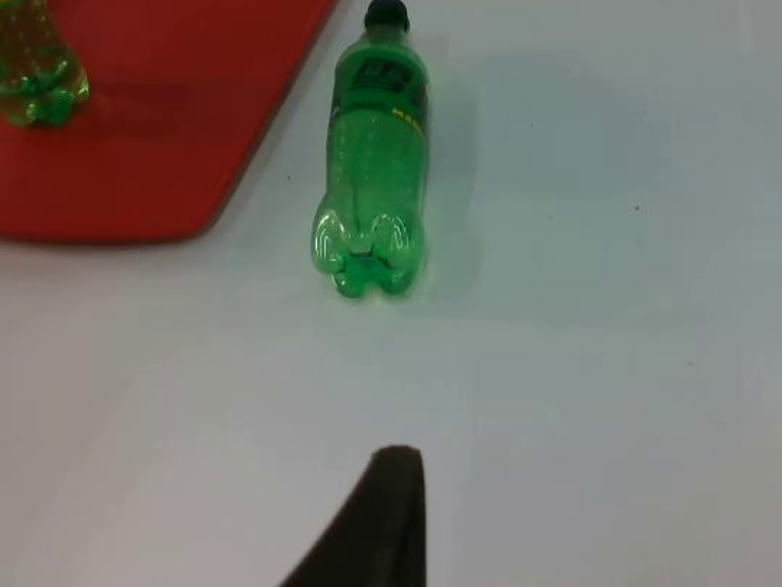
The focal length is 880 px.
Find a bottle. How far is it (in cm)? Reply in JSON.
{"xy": [368, 235], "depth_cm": 46.0}
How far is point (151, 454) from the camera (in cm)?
44.2
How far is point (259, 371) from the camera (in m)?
0.469
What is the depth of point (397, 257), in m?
0.467
